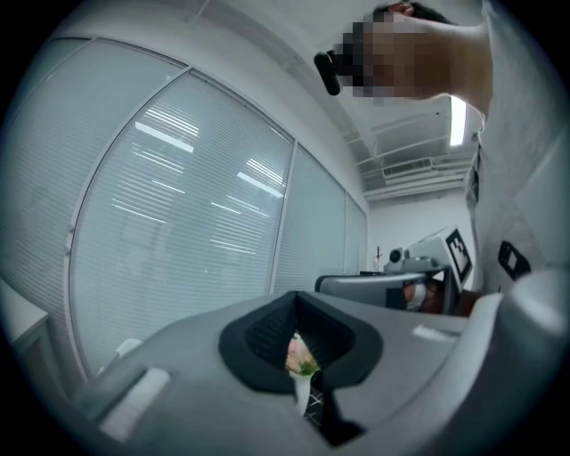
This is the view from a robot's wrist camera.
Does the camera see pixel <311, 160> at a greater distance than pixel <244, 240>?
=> yes
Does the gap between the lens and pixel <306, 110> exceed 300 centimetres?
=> no
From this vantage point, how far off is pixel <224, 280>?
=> around 67.0 centimetres
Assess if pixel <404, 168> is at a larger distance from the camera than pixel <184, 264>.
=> yes
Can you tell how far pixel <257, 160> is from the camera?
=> around 89.2 centimetres
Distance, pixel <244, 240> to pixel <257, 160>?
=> around 57.4 centimetres
